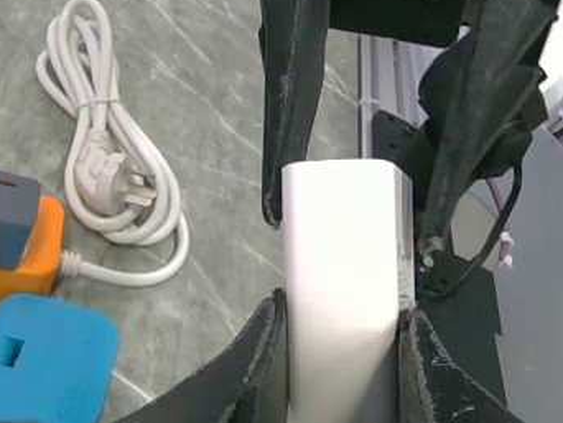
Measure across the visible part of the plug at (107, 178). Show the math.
True size ~ 3.2 cm
Edges: (84, 201), (128, 159)
Size in the image = sqrt((128 - 84)**2 + (201 - 159)**2) = 61 px
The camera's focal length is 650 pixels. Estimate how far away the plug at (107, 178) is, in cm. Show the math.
Distance = focal length * true size / size in the image = 650 * 3.2 / 61 = 34.1 cm
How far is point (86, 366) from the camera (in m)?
0.293
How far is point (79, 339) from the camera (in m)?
0.299
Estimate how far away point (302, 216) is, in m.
0.139
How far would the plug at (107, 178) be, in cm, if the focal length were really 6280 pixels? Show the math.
Distance = focal length * true size / size in the image = 6280 * 3.2 / 61 = 329.4 cm
